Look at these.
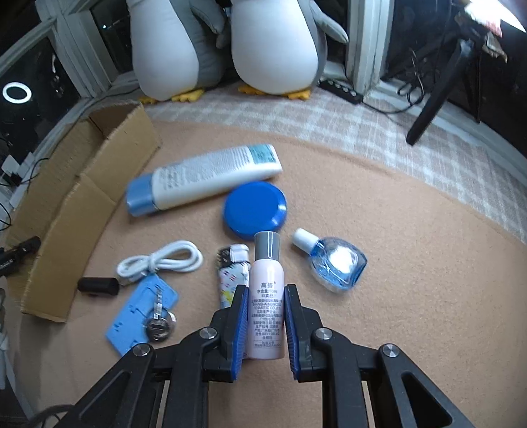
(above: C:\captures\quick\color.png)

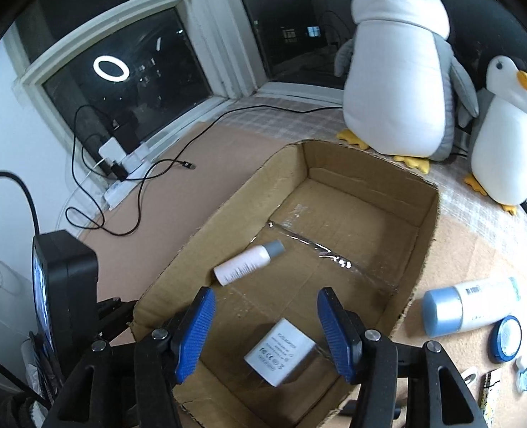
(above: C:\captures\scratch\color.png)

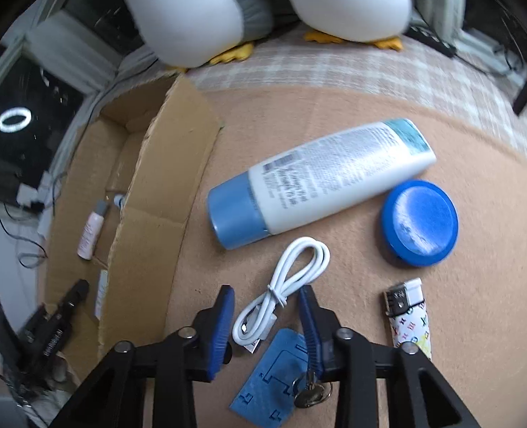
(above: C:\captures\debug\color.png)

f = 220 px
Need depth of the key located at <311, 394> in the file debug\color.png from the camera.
roughly 9.4 cm

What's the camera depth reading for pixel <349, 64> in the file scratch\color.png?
roughly 26.1 cm

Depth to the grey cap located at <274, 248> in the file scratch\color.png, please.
roughly 22.1 cm

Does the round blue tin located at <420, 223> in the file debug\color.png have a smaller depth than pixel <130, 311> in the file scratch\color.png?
yes

